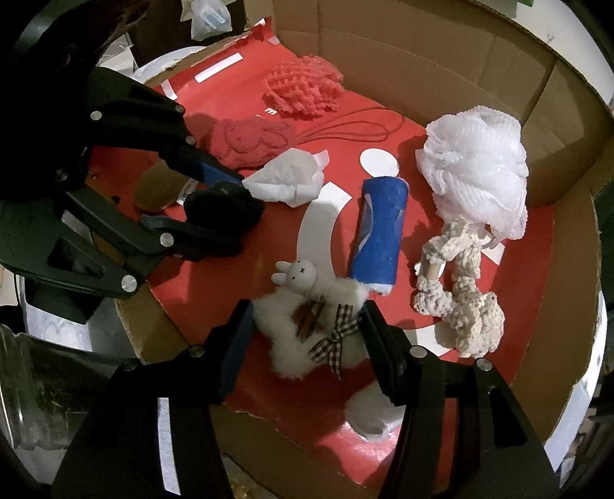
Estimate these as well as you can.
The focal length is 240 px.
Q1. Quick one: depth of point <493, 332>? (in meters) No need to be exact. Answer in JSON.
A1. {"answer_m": 0.09}

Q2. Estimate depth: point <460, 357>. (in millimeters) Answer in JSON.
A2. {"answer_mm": 108}

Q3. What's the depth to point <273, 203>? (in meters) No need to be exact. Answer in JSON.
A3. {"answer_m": 0.15}

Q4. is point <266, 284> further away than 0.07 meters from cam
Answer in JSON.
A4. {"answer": true}

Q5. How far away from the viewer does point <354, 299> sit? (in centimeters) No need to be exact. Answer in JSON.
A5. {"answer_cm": 11}

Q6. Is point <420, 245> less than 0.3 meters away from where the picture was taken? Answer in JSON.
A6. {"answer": true}

